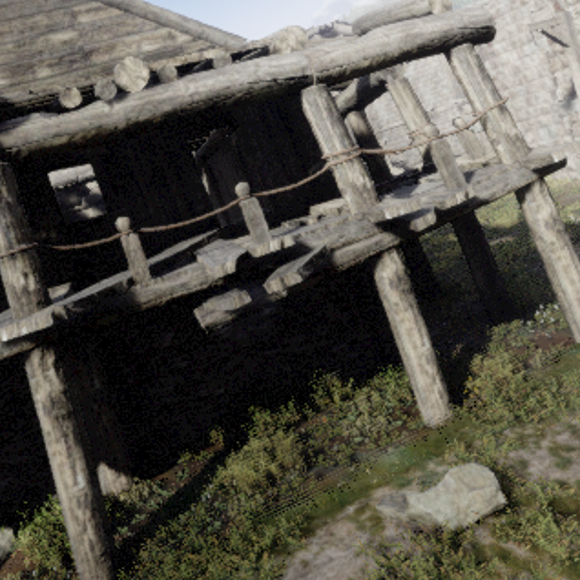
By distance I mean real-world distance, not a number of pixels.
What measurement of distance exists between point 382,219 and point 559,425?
2.78 metres

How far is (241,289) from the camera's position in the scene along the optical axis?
6.99m

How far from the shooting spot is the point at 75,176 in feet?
56.5

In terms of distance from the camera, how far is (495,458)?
248 inches

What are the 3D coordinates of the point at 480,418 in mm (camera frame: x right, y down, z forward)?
(2194, 1398, 7371)

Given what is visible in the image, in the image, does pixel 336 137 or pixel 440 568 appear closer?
pixel 440 568

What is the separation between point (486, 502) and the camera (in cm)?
554

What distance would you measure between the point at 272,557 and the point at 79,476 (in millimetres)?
2238

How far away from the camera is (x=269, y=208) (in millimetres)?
13201

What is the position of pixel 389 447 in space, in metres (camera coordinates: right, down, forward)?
(1.14, 1.76, 7.46)

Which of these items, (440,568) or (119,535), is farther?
(119,535)

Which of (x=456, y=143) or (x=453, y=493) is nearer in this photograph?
(x=453, y=493)

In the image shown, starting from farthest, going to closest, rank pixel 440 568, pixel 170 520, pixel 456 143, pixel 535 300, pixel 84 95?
pixel 456 143 → pixel 535 300 → pixel 84 95 → pixel 170 520 → pixel 440 568

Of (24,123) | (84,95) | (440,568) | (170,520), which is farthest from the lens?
(84,95)

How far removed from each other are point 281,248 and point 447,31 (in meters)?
3.95

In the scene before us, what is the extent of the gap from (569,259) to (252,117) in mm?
5147

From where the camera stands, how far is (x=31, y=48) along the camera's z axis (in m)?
8.55

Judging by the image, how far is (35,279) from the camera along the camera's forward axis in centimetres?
641

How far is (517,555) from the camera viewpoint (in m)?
5.13

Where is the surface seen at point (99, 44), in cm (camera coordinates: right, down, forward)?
(-313, -401, 880)

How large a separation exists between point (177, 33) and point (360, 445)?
6.87 metres

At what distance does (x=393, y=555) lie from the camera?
5.51 meters

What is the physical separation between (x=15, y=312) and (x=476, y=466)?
192 inches
